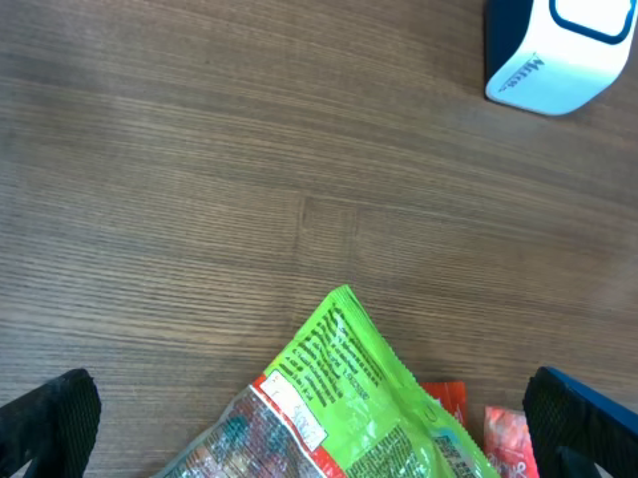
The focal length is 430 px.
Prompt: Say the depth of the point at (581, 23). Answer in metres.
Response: By my estimate, the point at (581, 23) is 0.292 metres from the camera.

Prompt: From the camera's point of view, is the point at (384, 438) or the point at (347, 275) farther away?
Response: Of the point at (347, 275) and the point at (384, 438), the one sitting further away is the point at (347, 275).

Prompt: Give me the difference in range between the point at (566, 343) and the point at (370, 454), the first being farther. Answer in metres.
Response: Seen from the camera, the point at (566, 343) lies further off than the point at (370, 454) by about 0.088 metres.

